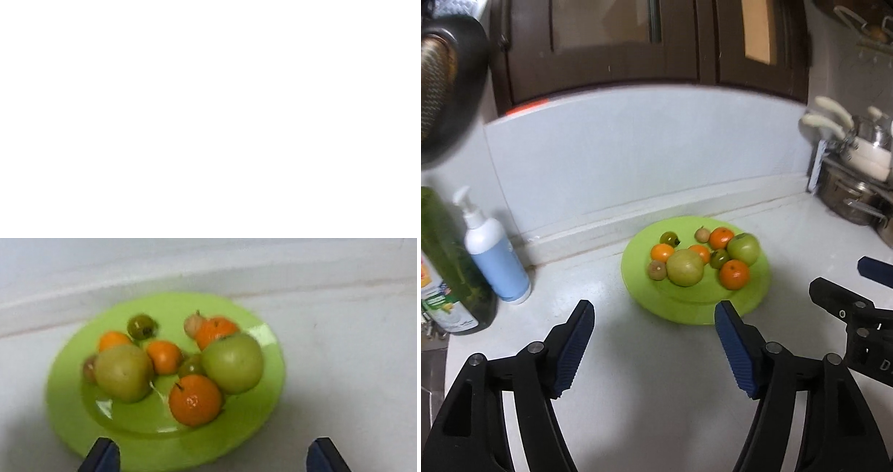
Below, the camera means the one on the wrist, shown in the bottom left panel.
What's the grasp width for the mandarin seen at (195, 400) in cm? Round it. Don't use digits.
Four centimetres.
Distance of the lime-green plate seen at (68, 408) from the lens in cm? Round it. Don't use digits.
Twenty-seven centimetres.
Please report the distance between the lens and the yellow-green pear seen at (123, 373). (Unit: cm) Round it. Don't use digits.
Twenty-six centimetres.
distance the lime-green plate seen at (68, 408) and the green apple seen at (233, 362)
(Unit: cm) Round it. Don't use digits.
Fifteen centimetres.
